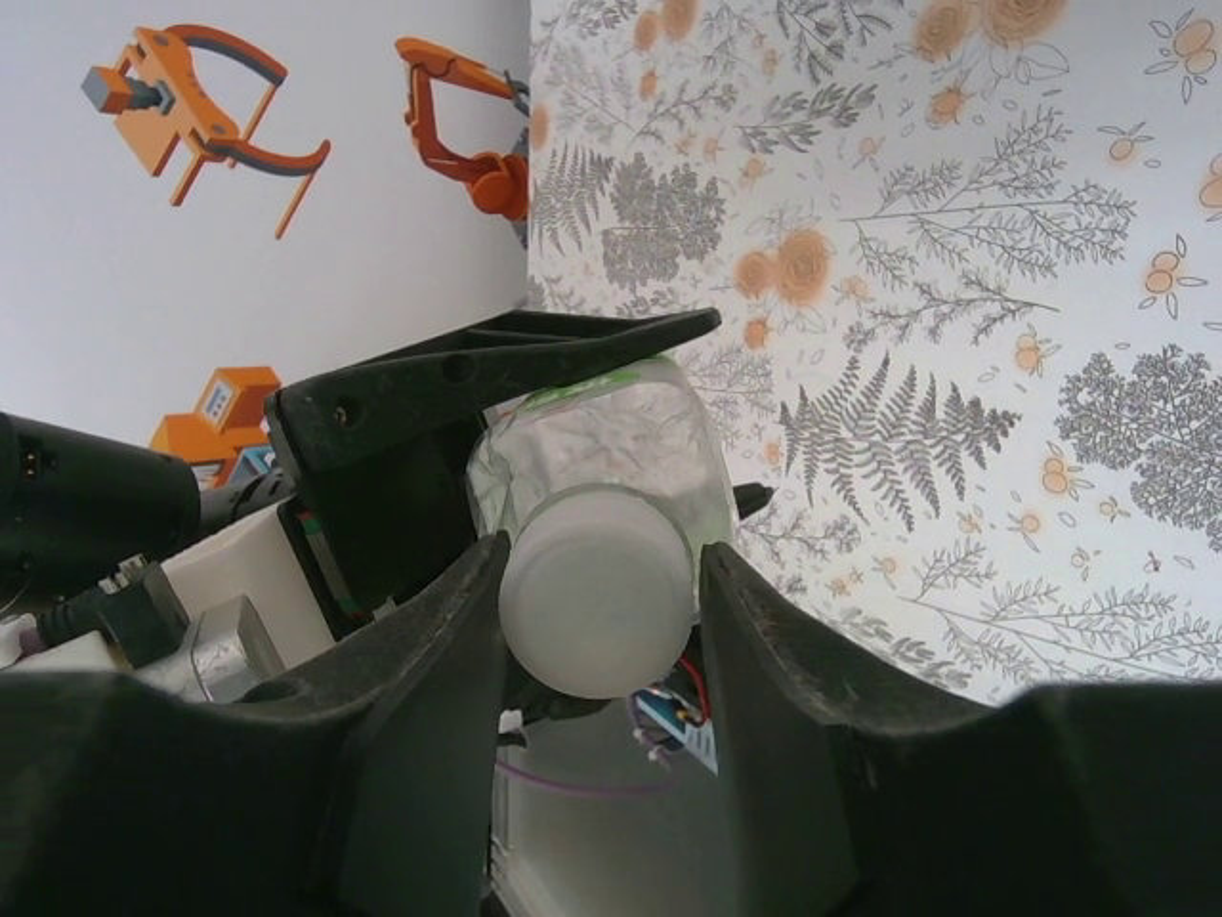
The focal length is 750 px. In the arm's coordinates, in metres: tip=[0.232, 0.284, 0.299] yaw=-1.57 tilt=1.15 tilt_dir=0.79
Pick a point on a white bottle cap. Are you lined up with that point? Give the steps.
White bottle cap: pixel (596, 595)
Where the gripper would land if lowered straight down: (1207, 442)
Gap right in the picture ≈ 0.017 m (measured parallel to the ground, though from here the point appears left of the landing spot)
Gap up in the picture ≈ -0.001 m
Picture right, in the arm's axes = (cos(yaw), sin(yaw)) = (cos(-1.57), sin(-1.57)) = (0.001, -1.000)
Picture up, in the arm's axes = (-sin(yaw), cos(yaw)) = (1.000, 0.001)
Move = gap right · picture right + gap up · picture up = 0.017 · (0.001, -1.000) + (-0.001) · (1.000, 0.001) = (-0.001, -0.017) m
New position = tip + move = (0.232, 0.284) + (-0.001, -0.017) = (0.231, 0.267) m
Distance to move = √((-0.001)² + (-0.017)²) = 0.017 m
Lined up (within 0.02 m)? 0.017 < 0.02, so yes
